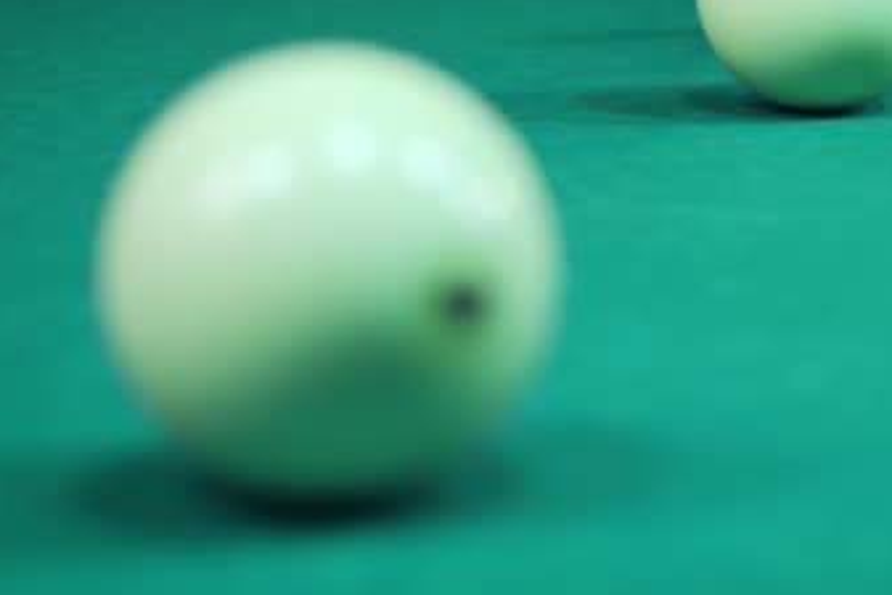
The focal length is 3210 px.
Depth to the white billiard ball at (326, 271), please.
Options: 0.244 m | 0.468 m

0.468 m

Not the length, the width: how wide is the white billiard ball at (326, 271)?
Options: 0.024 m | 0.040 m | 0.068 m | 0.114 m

0.068 m

